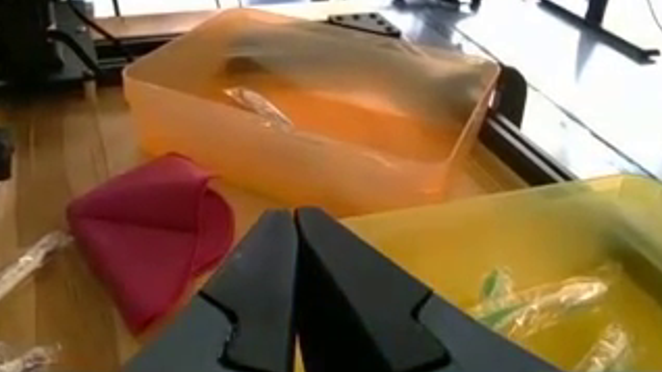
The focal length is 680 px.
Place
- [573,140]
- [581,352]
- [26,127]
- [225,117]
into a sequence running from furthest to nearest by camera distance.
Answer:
[573,140]
[26,127]
[225,117]
[581,352]

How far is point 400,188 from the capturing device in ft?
1.446

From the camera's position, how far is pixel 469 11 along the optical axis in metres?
3.412

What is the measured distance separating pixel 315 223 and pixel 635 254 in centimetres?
39.6

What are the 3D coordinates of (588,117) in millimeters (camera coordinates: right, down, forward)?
(911, -254, 2546)

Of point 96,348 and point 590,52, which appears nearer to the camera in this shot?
point 96,348

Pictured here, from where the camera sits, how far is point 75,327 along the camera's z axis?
36.8 centimetres

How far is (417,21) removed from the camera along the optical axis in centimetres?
326.1

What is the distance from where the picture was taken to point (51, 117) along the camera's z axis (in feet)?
1.812

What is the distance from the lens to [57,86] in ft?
1.909

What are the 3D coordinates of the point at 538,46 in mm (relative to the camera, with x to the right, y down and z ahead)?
(903, -622, 3070)

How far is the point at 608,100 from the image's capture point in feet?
8.767

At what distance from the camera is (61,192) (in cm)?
46.8

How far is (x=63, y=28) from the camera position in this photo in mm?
623

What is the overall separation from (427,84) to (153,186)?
26.8cm

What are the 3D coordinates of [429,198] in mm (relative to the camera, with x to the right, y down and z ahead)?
(60, 7, 440)

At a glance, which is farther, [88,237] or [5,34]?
[5,34]

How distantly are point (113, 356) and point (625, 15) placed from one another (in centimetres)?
361.0

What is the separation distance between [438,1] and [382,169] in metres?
3.284

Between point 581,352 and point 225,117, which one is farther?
point 225,117

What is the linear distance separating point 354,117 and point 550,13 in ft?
10.313

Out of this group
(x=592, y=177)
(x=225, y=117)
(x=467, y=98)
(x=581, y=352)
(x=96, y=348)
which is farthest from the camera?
(x=467, y=98)

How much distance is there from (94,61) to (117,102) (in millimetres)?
51
